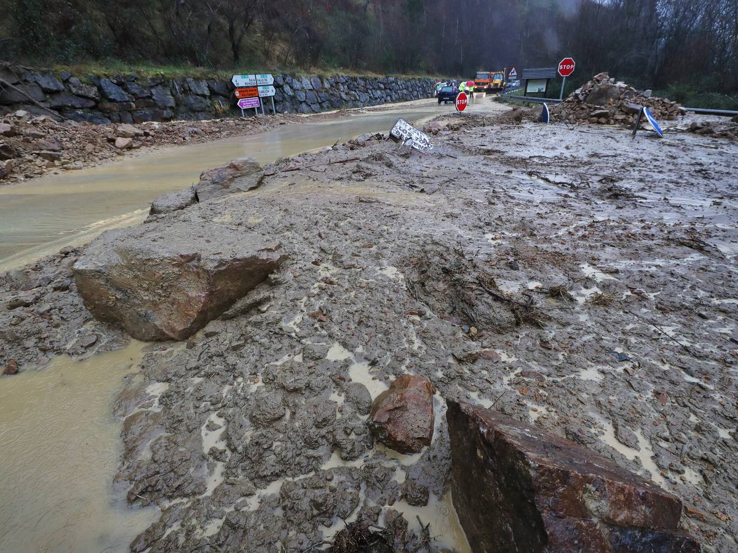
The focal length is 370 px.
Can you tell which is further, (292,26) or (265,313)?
(292,26)

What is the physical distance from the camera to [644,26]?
21.8 m

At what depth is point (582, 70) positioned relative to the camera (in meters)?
24.0

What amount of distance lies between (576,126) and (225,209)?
12075mm

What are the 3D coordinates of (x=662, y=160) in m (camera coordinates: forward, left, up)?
(7.31, -5.90, 2.34)

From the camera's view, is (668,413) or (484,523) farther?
(668,413)

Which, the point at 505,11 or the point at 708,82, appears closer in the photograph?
the point at 708,82

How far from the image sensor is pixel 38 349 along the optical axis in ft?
8.54

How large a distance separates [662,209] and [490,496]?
4954 millimetres

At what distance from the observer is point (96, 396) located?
7.40 feet

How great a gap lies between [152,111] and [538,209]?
1532cm

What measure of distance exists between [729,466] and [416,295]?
1.92 meters

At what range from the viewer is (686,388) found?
2.02 meters

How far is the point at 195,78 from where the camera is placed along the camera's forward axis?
1637 centimetres

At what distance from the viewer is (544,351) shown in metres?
2.33

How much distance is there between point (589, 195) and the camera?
5.19 m

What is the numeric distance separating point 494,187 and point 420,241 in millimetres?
2501

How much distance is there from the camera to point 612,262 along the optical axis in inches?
131

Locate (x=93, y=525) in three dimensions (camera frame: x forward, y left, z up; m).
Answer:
(1.62, 1.19, -1.07)

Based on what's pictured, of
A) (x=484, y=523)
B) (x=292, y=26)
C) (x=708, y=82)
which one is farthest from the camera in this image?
(x=292, y=26)

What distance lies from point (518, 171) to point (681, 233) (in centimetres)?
304

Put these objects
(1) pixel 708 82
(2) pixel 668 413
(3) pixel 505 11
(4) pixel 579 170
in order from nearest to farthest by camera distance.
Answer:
(2) pixel 668 413 → (4) pixel 579 170 → (1) pixel 708 82 → (3) pixel 505 11

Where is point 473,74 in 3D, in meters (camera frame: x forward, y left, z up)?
(51.12, -14.64, 28.18)
